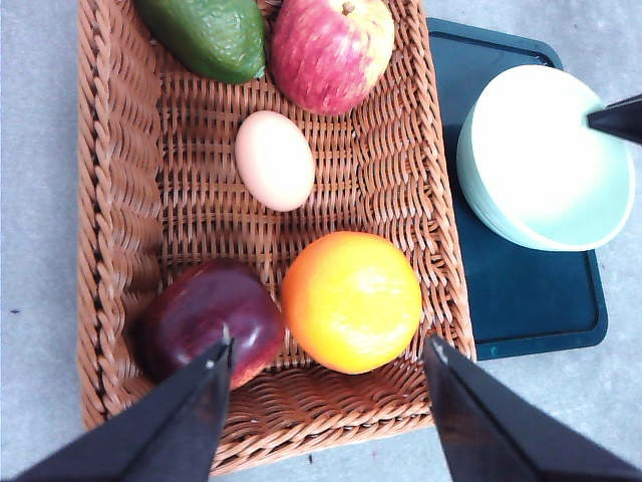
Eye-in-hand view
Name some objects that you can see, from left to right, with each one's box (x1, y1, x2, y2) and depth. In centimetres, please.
1. brown wicker basket: [78, 0, 474, 473]; 26.5 cm
2. red apple: [134, 258, 285, 390]; 20.1 cm
3. green avocado: [135, 0, 266, 83]; 24.9 cm
4. egg: [235, 110, 315, 212]; 25.1 cm
5. red apple: [270, 0, 394, 115]; 25.1 cm
6. orange fruit: [281, 232, 422, 374]; 23.1 cm
7. dark blue tray: [428, 18, 608, 359]; 36.4 cm
8. white bowl: [457, 65, 634, 251]; 37.7 cm

